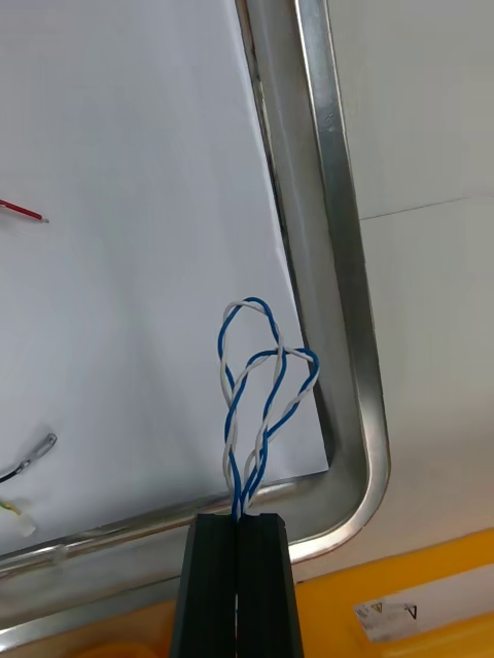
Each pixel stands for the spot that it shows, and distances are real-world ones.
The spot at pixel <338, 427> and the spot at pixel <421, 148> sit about 12.9 cm from each other.
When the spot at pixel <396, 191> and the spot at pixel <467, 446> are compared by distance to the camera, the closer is the spot at pixel <396, 191>.
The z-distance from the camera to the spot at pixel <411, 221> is 18.4 cm.
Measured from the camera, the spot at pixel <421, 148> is 17.8 cm away.
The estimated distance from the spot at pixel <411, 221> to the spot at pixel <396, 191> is 1.5 cm.
